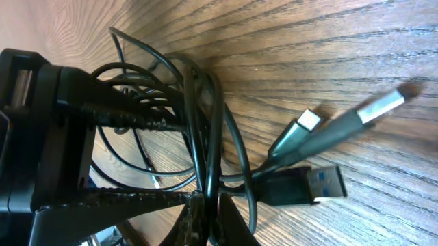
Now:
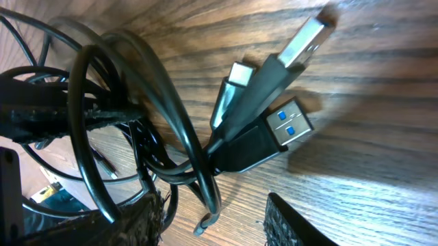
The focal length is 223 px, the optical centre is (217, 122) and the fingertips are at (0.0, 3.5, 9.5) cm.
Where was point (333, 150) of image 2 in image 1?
[356, 223]
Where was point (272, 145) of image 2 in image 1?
[306, 197]
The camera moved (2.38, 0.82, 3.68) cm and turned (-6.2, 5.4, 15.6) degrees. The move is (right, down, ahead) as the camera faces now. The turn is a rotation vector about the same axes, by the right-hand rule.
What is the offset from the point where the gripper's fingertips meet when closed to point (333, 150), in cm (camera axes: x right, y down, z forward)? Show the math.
Match in image 1: (356, 223)
Lens distortion: small
With the camera's turn undone = (356, 223) rotated by (6.2, -5.4, -15.6) degrees = (341, 157)
Shift in x = 341 − 333 = 8 px, too small to triangulate
Depth by eye ≈ 8.1 cm
Right of the camera = (x − centre x) × depth / focal length = (333 − 217) × 8.1 / 223 = 4.2 cm
Down from the camera = (y − centre y) × depth / focal length = (150 − 122) × 8.1 / 223 = 1.0 cm
From the fingertips = (right, down, depth) − fingertips = (4.2, 1.0, 8.1) − (0.0, 3.5, 9.5) = (4.2, -2.5, -1.4) cm
If I closed now, would that point be between the fingertips? no
